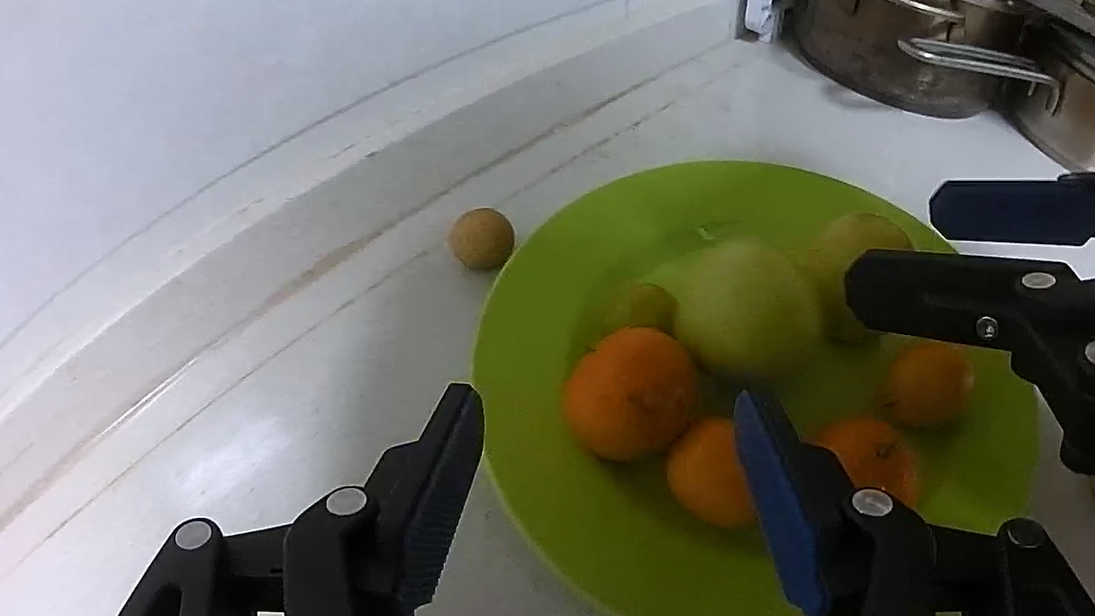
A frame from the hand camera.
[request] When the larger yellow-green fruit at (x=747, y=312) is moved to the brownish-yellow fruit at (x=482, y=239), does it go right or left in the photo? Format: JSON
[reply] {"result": "left"}
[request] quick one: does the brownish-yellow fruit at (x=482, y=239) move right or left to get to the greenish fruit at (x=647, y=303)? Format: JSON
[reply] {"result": "right"}
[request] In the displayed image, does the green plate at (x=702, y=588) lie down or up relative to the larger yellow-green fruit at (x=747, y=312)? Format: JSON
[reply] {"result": "down"}
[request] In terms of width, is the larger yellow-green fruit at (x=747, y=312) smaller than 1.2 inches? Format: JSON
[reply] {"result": false}
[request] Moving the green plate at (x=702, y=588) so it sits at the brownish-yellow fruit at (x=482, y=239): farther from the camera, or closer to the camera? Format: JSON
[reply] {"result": "farther"}
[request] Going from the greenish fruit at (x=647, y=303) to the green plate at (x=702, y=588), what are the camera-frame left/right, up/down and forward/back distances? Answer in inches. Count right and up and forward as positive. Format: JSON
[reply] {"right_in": 0.5, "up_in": -3.0, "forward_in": -2.4}
